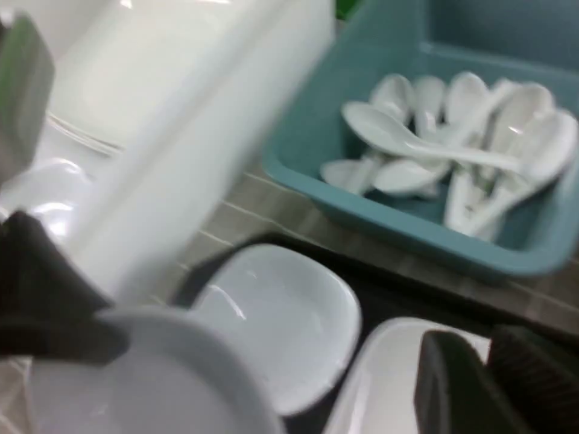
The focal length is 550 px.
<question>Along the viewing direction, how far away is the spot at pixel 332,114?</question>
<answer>0.492 m.</answer>
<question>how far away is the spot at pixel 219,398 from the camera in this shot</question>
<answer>0.255 m.</answer>
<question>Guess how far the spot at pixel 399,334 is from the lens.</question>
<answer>0.404 m.</answer>
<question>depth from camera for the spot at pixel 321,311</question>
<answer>0.437 m.</answer>
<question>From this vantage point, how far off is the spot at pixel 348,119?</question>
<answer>0.496 m.</answer>
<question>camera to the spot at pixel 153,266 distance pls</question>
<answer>0.482 m.</answer>
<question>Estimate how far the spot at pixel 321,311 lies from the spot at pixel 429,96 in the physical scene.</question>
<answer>0.232 m.</answer>
